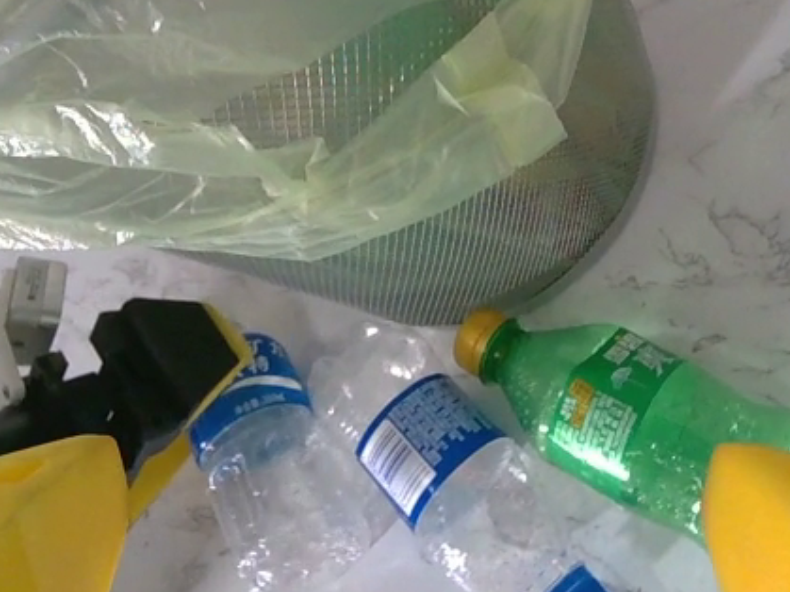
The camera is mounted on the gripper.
So in this frame, is the bin @ (543, 208) off to the right or the left of the gripper? Answer in JSON.
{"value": "right"}
which direction should the gripper slide sideways so it gets farther from the green bottle? Answer in JSON.
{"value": "left"}
To land on the bin @ (543, 208), should the green bottle move up or down on screen? Answer in JSON.
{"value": "up"}
Determine whether a 200 millimeters forward translation of the gripper leaves the fingertips short of the point level with the green bottle. Answer in JSON.
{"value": false}
